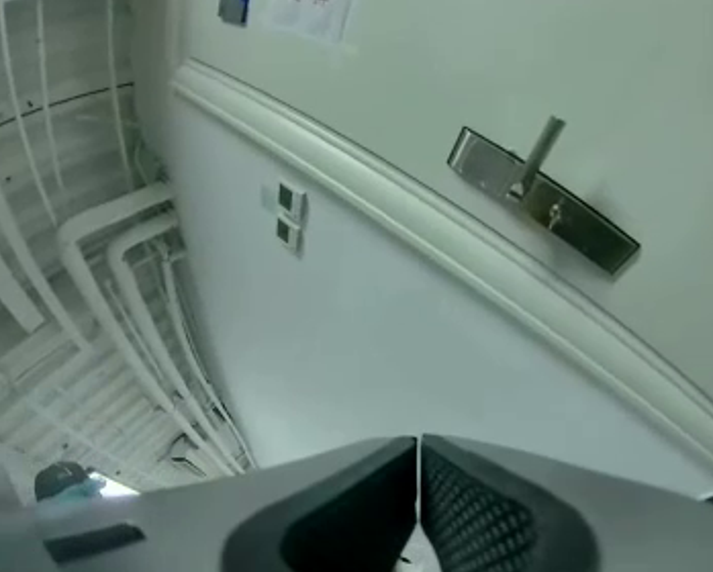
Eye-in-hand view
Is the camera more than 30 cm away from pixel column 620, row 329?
Yep.
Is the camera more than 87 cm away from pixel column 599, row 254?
Nope.
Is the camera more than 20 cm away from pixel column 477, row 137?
Yep.
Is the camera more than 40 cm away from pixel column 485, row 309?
Yep.
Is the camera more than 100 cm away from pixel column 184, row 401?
Yep.
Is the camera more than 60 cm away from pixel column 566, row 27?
Nope.
